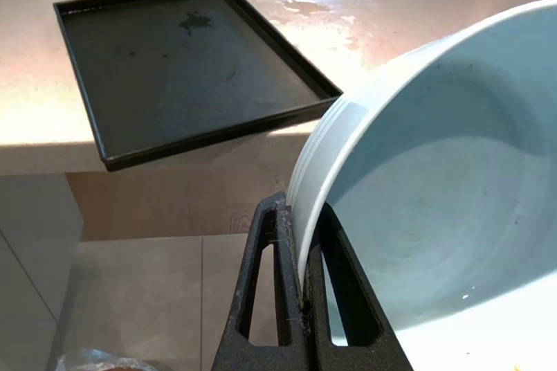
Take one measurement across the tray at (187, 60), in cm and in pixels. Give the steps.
Physical size ≈ 24.6 cm
Edge pixels: (79, 88), (282, 36)
Size in pixels = √((282 - 79)² + (88 - 36)²) = 210 px
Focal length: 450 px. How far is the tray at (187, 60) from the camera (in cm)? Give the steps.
Distance = focal length · physical size / size in pixels = 450 · 24.6 / 210 = 52.7 cm
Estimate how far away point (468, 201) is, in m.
0.204
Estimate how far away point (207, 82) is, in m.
0.486
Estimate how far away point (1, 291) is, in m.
0.859
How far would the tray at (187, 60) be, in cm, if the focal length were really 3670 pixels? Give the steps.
Distance = focal length · physical size / size in pixels = 3670 · 24.6 / 210 = 429.9 cm
